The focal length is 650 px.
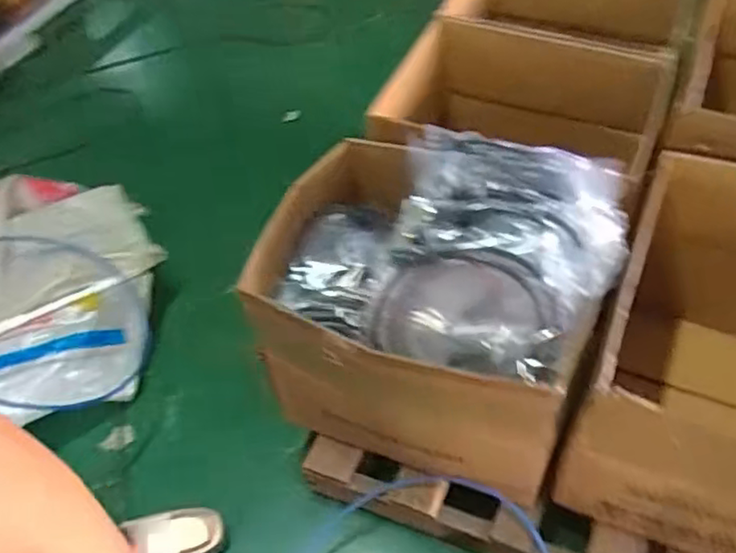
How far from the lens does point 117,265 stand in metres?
1.403

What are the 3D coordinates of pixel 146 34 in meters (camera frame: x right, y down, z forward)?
(-0.768, -0.850, 2.426)

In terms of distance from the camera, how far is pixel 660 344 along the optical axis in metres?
1.245

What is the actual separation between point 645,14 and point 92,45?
6.328 ft

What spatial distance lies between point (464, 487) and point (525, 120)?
0.782 m

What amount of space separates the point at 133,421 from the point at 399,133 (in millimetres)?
818

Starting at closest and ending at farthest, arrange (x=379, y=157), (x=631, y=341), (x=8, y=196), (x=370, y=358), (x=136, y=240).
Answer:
(x=370, y=358)
(x=379, y=157)
(x=631, y=341)
(x=136, y=240)
(x=8, y=196)

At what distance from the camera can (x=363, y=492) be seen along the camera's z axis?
1.131 metres

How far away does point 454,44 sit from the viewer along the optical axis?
1279 millimetres

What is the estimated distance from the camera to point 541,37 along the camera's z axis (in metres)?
1.287

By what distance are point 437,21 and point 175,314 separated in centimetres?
83.7

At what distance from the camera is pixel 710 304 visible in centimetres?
120.8

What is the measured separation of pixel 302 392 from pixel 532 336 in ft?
1.320

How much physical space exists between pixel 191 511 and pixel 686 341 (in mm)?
996

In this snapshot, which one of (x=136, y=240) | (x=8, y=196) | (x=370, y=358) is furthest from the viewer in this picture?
(x=8, y=196)

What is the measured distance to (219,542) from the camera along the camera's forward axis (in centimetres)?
114.4

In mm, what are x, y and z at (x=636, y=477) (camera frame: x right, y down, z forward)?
(385, 288, 876)

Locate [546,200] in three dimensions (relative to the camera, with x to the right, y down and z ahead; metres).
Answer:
(0.252, -0.107, 0.889)

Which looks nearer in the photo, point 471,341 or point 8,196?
point 471,341

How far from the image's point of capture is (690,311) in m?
1.233

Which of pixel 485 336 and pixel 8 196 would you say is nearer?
pixel 485 336

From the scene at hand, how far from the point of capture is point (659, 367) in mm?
1205

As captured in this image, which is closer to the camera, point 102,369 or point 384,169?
point 384,169
